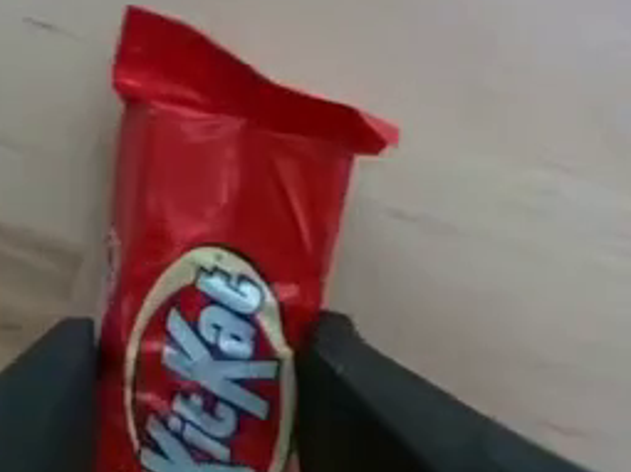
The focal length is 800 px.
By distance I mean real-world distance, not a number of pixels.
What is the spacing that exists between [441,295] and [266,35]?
0.047 metres

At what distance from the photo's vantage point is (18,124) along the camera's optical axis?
112 millimetres

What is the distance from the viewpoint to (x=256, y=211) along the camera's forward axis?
0.099m

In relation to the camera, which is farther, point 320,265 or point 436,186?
point 436,186

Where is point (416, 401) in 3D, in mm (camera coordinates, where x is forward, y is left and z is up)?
(84, -10, -16)

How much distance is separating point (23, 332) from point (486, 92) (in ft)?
0.259

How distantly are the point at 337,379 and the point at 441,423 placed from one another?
1.4 centimetres

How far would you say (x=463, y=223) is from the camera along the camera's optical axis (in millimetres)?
130

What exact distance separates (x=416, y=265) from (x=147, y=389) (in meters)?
0.050

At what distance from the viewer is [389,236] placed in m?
0.127

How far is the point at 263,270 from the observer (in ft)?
0.325

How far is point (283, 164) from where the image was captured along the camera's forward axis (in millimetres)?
100

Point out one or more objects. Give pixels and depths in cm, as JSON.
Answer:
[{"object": "red candy bar", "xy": [206, 381], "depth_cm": 9.6}]

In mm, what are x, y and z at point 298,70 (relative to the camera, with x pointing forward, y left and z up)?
(123, 3, 25)

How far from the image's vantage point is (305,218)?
10.1cm

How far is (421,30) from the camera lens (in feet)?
0.421

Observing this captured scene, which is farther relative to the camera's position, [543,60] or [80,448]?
[543,60]

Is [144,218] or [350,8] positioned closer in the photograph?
[144,218]
